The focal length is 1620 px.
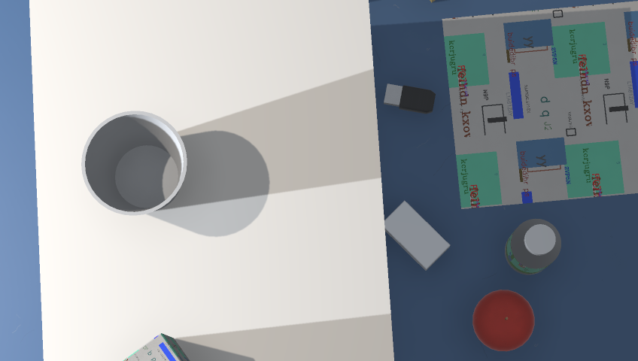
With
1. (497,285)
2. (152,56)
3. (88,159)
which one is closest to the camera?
(88,159)

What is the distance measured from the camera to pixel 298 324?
1381 mm

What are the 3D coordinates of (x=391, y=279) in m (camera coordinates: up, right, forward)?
(-0.105, 0.077, 1.723)

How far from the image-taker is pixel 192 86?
4.636 feet

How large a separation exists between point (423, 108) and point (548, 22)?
17.0cm

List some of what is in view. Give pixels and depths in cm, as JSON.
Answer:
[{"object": "plug", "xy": [410, 98], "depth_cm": 173.3}, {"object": "box", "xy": [415, 235], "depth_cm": 170.6}]

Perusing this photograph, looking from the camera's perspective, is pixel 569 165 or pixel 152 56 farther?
pixel 569 165

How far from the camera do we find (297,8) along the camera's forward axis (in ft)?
4.660

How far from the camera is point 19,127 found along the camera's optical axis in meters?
1.758

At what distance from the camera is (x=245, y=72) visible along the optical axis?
1.414 metres

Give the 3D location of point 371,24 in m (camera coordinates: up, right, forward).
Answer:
(0.170, 0.057, 1.763)

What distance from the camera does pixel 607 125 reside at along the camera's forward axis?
174.0 cm

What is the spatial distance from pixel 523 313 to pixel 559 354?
8.0 cm

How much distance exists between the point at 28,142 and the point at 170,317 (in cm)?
44.5

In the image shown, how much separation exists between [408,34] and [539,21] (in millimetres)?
143

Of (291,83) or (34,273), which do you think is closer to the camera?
(291,83)

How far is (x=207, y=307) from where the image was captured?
1385mm

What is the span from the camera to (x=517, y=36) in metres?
1.757
